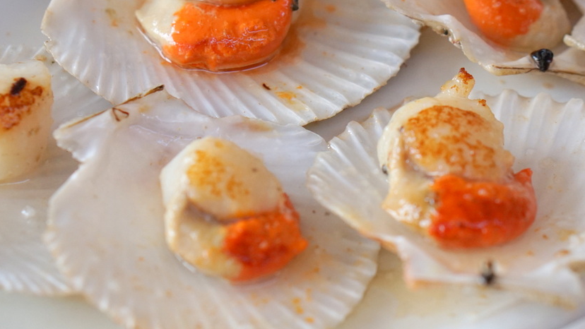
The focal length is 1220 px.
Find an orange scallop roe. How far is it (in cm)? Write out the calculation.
Location: (230, 33)
Edges: (162, 50), (291, 18)
Size in pixels = √((291 - 162)² + (50 - 18)²) = 133 px
Actual size ≈ 3.6 cm
Depth = focal length × actual size / size in pixels = 1220 × 3.6 / 133 = 33.0 cm
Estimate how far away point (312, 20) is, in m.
0.35
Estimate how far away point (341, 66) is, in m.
0.34
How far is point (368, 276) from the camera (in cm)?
28.8
